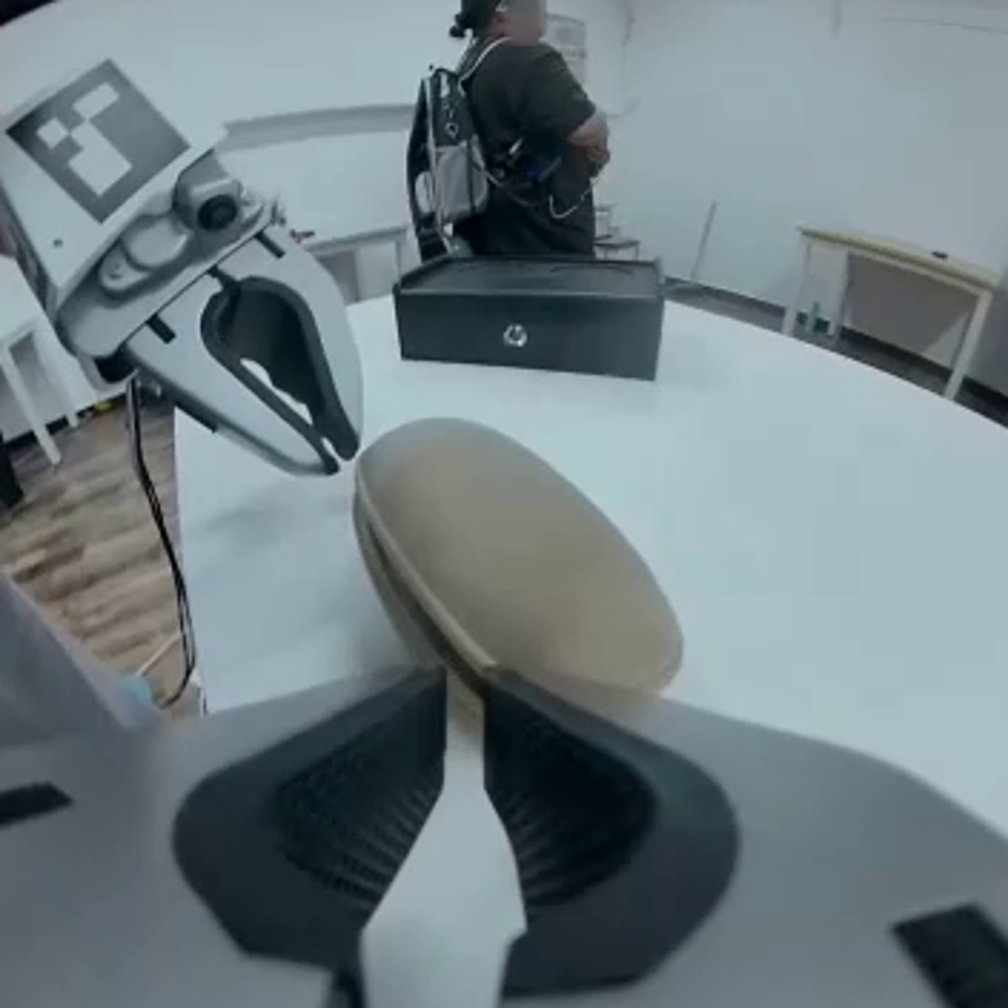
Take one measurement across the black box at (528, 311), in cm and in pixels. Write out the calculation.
Real size ≈ 24.5 cm
Endpoints: (392, 299), (663, 323)
Size in pixels = √((663 − 392)² + (323 − 299)²) = 272 px
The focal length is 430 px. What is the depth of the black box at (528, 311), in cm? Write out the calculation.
Depth = focal length × real size / size in pixels = 430 × 24.5 / 272 = 38.7 cm
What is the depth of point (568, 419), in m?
0.327
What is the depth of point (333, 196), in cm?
272.2
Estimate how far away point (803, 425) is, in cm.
30.4
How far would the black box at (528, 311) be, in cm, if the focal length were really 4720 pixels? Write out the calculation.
Depth = focal length × real size / size in pixels = 4720 × 24.5 / 272 = 425.1 cm
